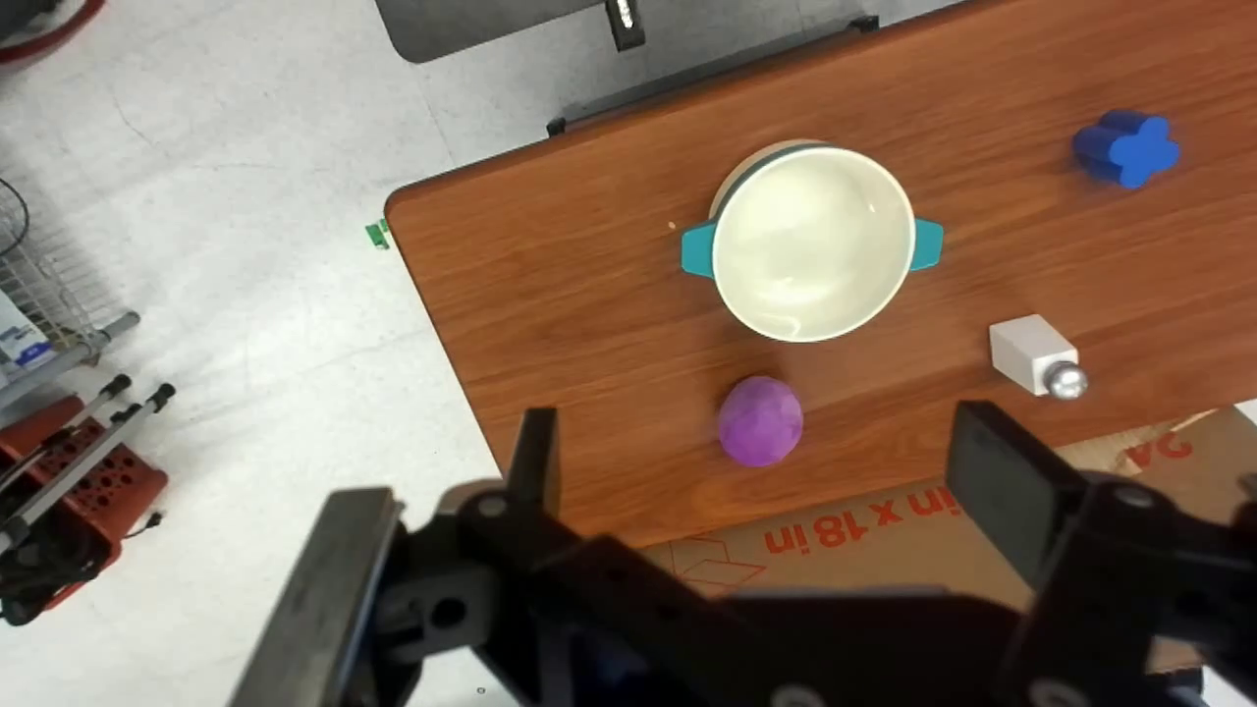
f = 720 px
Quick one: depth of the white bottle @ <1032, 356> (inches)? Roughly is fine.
19 in.
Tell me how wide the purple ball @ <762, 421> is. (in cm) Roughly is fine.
6 cm.
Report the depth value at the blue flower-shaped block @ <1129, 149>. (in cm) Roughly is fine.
44 cm.
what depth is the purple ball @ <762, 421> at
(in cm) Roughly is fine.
53 cm.
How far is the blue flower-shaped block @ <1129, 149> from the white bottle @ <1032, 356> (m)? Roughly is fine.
0.14 m.
